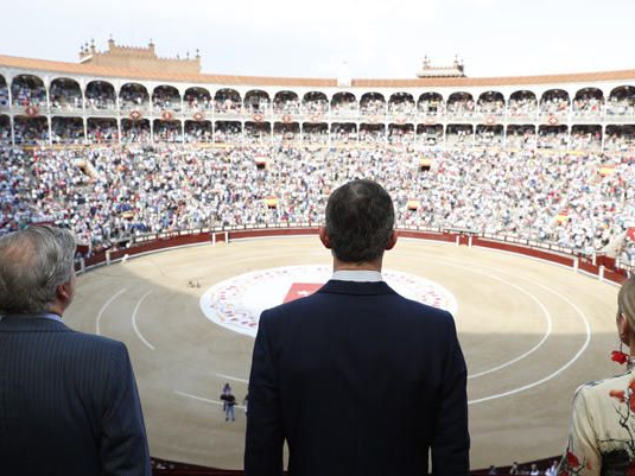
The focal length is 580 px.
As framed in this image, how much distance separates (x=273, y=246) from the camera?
117 feet

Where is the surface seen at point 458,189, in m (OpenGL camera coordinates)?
(10.46, 3.61, -42.43)

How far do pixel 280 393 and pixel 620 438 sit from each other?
60.6 inches

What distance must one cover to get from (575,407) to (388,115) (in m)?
49.9

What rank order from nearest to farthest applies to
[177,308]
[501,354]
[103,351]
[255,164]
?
[103,351]
[501,354]
[177,308]
[255,164]

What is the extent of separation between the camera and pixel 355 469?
255cm

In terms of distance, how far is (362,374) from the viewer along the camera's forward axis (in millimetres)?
2500

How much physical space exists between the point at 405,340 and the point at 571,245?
33069 millimetres

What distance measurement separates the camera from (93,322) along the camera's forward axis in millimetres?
20901

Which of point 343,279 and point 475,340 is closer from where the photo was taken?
point 343,279

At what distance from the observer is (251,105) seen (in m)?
54.2

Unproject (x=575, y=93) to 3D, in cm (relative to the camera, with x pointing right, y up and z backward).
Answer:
(2033, 1144, -4487)

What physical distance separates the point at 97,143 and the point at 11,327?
46636mm

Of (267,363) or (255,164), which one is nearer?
(267,363)

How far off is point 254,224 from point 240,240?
8.11 feet

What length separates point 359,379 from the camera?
250 centimetres

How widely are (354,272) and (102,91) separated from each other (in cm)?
5190

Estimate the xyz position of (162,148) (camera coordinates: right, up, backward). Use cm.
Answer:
(-1248, 716, -4704)

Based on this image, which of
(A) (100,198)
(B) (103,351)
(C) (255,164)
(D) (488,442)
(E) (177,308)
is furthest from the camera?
(C) (255,164)

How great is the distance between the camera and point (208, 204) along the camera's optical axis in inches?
1614

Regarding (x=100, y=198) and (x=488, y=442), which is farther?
(x=100, y=198)

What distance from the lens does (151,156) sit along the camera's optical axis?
45240mm

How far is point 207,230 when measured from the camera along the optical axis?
124ft
